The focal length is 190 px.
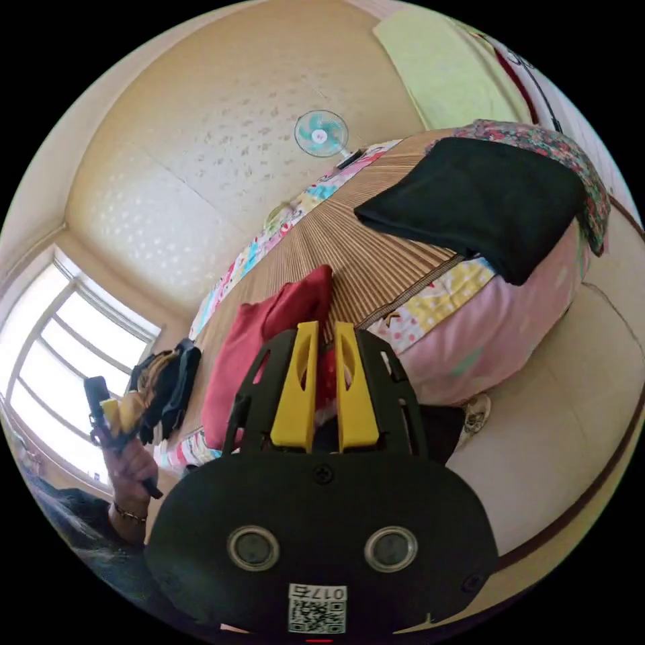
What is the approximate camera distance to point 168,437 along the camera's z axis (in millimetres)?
703

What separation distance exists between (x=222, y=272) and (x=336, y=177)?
149.6 centimetres

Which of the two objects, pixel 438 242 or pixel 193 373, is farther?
pixel 193 373

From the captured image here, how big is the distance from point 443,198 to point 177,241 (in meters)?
2.222

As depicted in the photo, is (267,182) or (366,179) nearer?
(366,179)

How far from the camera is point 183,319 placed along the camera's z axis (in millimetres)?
2111

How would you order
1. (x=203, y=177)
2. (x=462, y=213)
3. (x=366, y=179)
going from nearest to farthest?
(x=462, y=213) → (x=366, y=179) → (x=203, y=177)

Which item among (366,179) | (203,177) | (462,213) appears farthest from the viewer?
(203,177)

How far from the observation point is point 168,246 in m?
1.479

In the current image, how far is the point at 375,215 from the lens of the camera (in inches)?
14.02

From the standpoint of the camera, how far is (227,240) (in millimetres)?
1622

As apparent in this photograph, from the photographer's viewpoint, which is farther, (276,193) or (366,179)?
(276,193)

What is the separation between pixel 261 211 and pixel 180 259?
103.7 cm

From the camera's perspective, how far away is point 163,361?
0.701m

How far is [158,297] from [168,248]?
713 millimetres

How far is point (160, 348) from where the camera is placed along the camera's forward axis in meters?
1.718

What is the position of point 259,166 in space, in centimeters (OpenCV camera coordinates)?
(-55.0, -139.9, 121.5)

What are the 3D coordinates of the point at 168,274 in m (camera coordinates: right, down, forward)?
(-1.773, -0.622, 1.677)

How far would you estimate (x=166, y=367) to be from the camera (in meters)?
0.695

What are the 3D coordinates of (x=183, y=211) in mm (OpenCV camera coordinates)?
(-1350, -1123, 1307)

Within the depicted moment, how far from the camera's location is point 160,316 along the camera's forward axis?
6.044ft

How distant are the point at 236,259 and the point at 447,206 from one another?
1.955 meters

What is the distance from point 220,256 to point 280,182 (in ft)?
3.121
